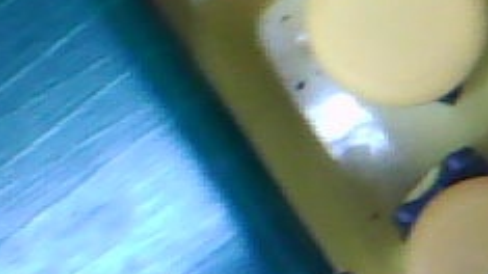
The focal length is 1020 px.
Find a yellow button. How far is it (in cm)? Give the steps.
Location: (397, 7)
Edges: (306, 17), (486, 17)
Size in pixels = 486 - 306 = 180 px
Real size: about 3.8 cm
Distance = focal length * real size / size in pixels = 1020 * 3.8 / 180 = 21.5 cm
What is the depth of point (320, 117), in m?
0.292
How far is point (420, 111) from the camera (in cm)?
29.0
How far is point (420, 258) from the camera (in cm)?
21.3
